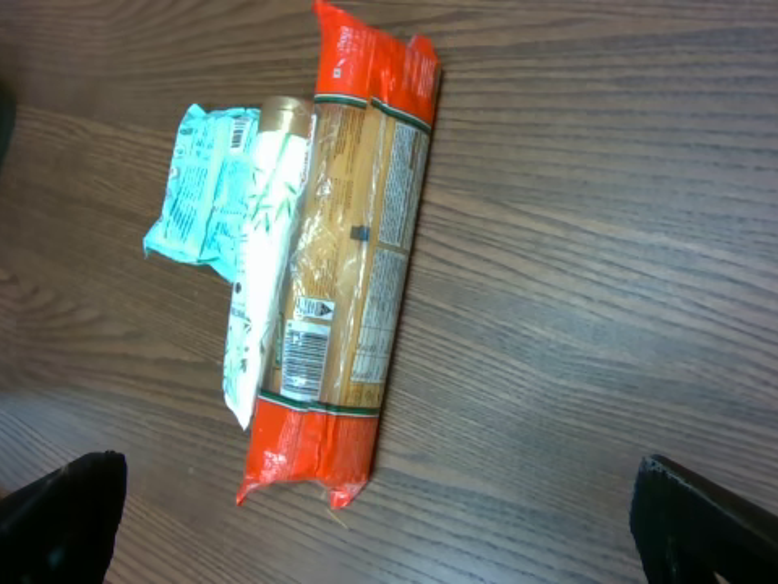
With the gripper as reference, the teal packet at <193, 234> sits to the left.
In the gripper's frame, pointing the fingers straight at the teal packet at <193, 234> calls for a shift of 132 mm left and 49 mm down.
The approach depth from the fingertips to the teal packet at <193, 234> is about 287 mm.
